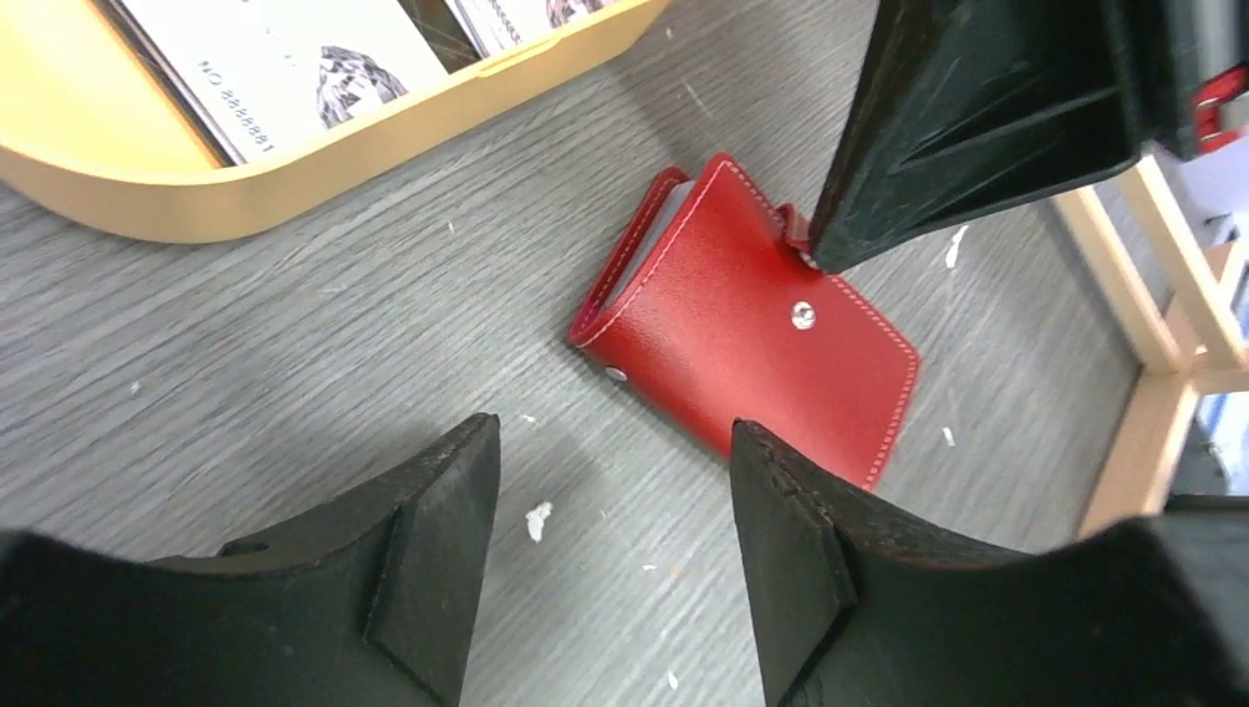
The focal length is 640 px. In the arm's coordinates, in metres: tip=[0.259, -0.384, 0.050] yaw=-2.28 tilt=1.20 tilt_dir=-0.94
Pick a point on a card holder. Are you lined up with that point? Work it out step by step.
Card holder: at (743, 338)
Spot straight below the gripper: (556, 448)
Error right in the image ≈ 0.048 m
Error up in the image ≈ 0.033 m
Image right, in the arm's axes = (cos(yaw), sin(yaw)) = (cos(-2.28), sin(-2.28)) = (-0.651, -0.759)
Image up, in the arm's axes = (-sin(yaw), cos(yaw)) = (0.759, -0.651)
Move = error right * image right + error up * image up = 0.048 * (-0.651, -0.759) + 0.033 * (0.759, -0.651) = (-0.006, -0.058) m
Goal = tip + move = (0.259, -0.384) + (-0.006, -0.058) = (0.253, -0.442) m
Distance to move = sqrt((-0.006)^2 + (-0.058)^2) = 0.058 m
Lined up (within 0.02 m)? 0.058 >= 0.02, so no
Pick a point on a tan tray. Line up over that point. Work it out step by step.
Tan tray: at (71, 162)
Spot straight below the gripper: (556, 448)
Error right in the image ≈ -0.103 m
Error up in the image ≈ 0.033 m
Image right, in the arm's axes = (cos(yaw), sin(yaw)) = (cos(-2.28), sin(-2.28)) = (-0.651, -0.759)
Image up, in the arm's axes = (-sin(yaw), cos(yaw)) = (0.759, -0.651)
Move = error right * image right + error up * image up = -0.103 * (-0.651, -0.759) + 0.033 * (0.759, -0.651) = (0.092, 0.057) m
Goal = tip + move = (0.259, -0.384) + (0.092, 0.057) = (0.351, -0.327) m
Distance to move = sqrt(0.092^2 + 0.057^2) = 0.108 m
Lined up already (within 0.02 m)? 0.108 >= 0.02, so no
